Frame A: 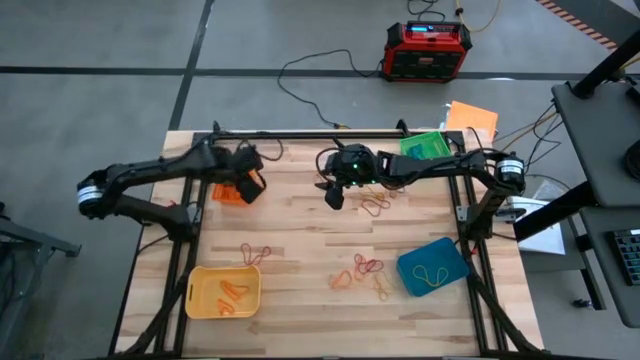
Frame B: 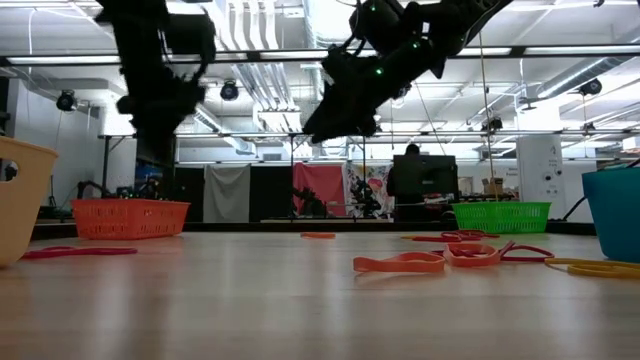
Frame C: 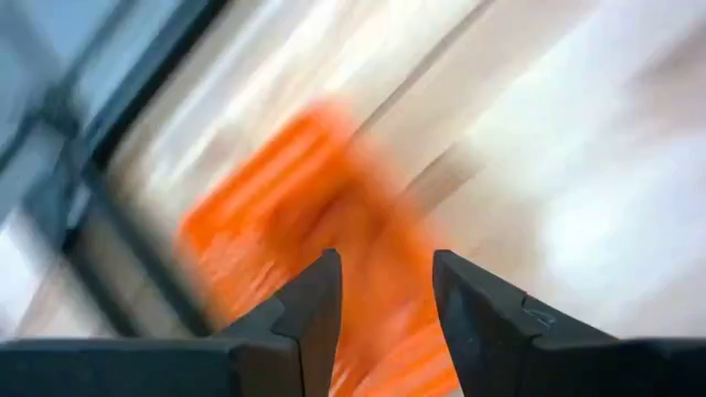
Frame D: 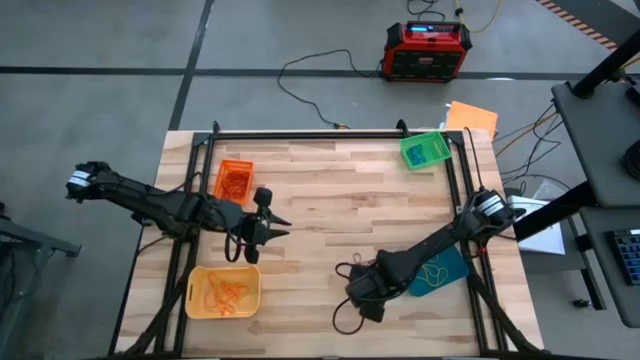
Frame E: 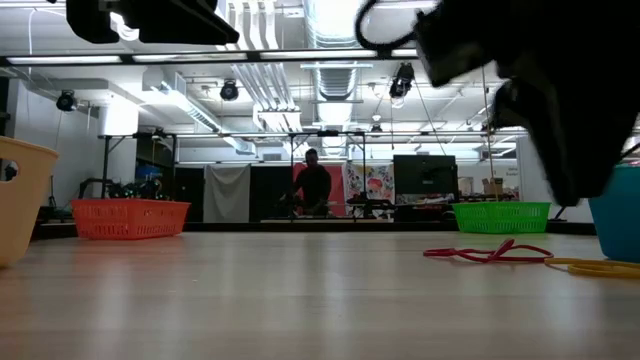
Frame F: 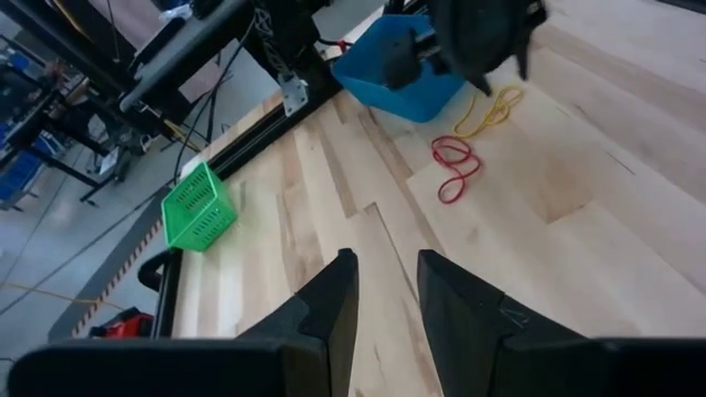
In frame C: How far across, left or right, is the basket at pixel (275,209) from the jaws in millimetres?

Left by 65 millimeters

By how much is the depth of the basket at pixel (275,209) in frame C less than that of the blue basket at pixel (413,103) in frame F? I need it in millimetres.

184 millimeters

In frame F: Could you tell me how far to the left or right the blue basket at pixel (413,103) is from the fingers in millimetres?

Right by 57 millimeters

